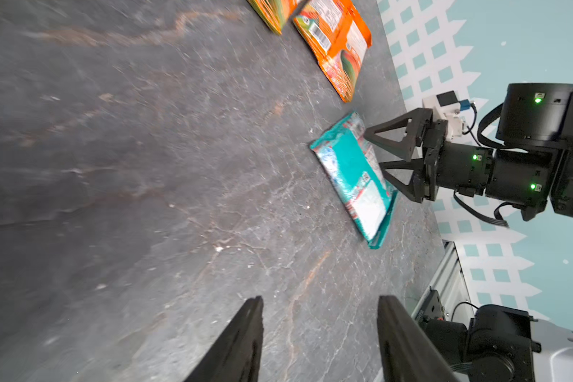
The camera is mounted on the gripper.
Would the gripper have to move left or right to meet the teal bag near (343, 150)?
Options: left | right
right
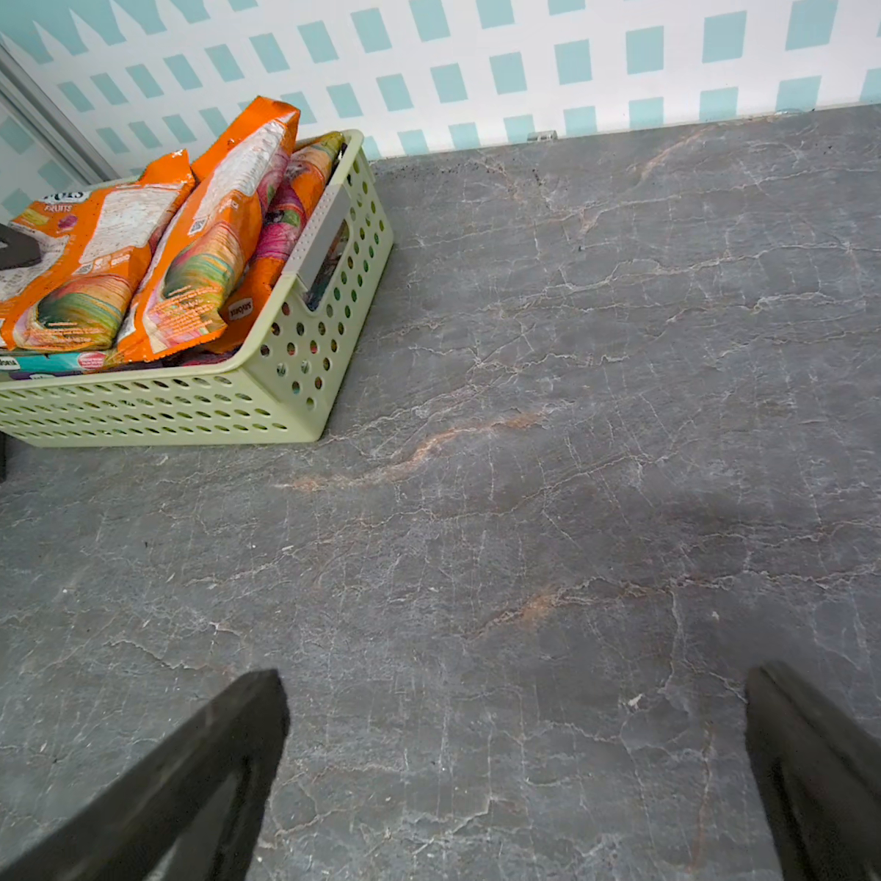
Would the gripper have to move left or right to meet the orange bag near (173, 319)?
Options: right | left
left
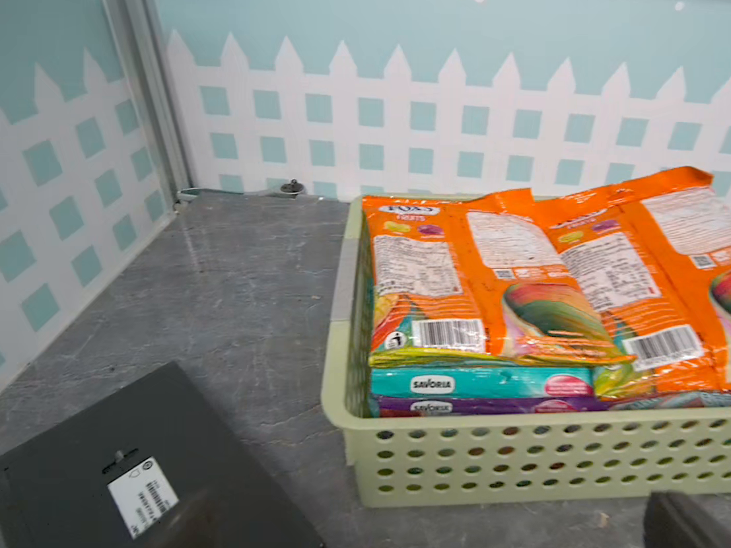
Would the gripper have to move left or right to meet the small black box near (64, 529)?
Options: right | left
left
